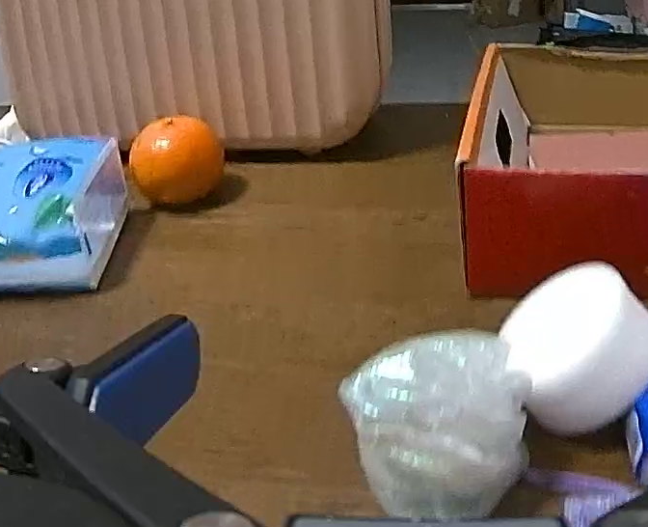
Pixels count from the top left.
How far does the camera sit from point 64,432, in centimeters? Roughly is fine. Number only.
8

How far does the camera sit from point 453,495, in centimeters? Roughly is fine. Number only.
22

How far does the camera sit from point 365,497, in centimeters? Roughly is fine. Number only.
25

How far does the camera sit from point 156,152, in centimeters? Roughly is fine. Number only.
45

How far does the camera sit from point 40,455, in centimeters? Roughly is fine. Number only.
9

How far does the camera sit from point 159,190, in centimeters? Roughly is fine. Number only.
46

